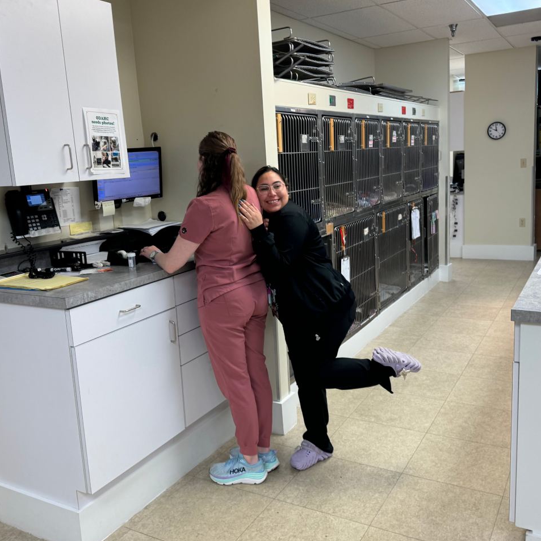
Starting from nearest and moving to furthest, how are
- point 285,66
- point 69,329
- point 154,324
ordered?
point 69,329 → point 154,324 → point 285,66

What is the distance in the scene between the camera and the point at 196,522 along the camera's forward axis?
2345 mm

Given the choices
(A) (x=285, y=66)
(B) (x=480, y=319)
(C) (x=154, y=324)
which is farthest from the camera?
(B) (x=480, y=319)

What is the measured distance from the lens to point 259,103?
9.08 ft

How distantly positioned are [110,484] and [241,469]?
0.60 m

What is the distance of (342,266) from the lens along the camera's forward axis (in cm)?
393

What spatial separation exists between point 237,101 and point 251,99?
0.09 metres

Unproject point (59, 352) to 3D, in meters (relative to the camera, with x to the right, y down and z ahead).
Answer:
(-0.78, 0.31, 2.08)

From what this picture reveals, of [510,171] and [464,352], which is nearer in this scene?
[464,352]

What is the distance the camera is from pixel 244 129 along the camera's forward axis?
283cm

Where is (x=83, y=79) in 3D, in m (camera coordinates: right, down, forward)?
(-0.80, -0.82, 2.39)

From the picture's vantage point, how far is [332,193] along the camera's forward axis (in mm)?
3803

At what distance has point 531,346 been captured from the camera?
177 cm

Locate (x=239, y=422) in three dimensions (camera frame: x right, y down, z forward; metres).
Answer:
(-0.14, 0.69, 2.56)

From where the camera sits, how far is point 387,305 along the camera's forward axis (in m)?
4.85

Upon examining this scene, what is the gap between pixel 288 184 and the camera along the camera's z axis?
2.96 metres

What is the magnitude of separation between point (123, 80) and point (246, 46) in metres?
0.74

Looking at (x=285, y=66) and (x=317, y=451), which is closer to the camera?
(x=317, y=451)

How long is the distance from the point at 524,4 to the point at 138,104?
3.66 metres

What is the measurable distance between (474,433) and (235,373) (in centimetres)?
139

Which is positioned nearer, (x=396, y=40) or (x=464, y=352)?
(x=464, y=352)

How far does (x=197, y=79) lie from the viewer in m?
2.93

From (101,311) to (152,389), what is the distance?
0.47 meters
